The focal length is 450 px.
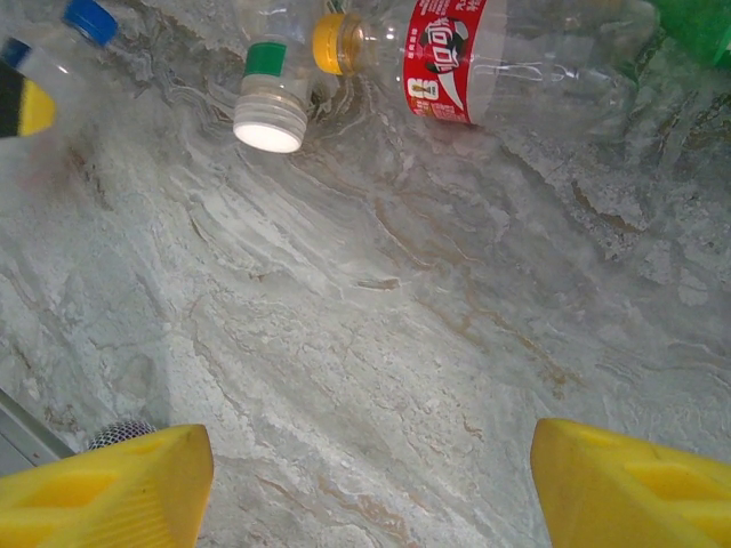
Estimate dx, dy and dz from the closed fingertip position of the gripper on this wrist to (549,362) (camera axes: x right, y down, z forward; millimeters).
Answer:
(87, 7, 121)

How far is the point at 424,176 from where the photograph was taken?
0.820 ft

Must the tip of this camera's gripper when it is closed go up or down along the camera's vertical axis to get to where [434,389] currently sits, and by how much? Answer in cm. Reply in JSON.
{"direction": "down", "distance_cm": 2.5}

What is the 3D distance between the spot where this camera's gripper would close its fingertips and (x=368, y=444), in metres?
0.157

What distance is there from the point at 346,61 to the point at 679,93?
16.4cm

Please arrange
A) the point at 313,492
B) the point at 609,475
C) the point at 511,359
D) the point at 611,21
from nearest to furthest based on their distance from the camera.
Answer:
1. the point at 609,475
2. the point at 611,21
3. the point at 511,359
4. the point at 313,492

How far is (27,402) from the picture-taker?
13.23 inches

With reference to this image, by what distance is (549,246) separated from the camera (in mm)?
222

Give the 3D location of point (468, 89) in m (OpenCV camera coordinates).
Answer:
(0.045, -0.082, 0.197)

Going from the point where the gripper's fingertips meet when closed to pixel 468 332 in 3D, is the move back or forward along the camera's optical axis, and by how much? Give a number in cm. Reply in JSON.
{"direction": "forward", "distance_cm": 13.7}

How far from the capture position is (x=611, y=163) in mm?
217

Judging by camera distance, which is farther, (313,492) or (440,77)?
(313,492)

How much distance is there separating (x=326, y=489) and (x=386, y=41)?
0.235 m

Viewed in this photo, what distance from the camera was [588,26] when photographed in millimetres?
174

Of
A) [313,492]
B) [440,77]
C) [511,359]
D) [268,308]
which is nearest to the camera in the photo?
[440,77]

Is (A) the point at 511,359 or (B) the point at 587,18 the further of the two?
(A) the point at 511,359

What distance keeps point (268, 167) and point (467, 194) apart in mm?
130

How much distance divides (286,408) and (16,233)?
291 mm

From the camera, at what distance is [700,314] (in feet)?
0.643

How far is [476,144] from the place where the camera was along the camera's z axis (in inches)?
9.53

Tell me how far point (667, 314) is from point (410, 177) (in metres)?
0.143

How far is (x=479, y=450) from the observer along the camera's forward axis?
22.0 centimetres

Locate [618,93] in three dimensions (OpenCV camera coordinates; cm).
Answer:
(10.0, -7.2, 17.6)

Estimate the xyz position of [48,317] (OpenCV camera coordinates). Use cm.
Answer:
(-24.6, 3.4, 34.1)

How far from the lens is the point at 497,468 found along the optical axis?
0.216 metres

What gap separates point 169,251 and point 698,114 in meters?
0.314

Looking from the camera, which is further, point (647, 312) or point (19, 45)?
point (19, 45)
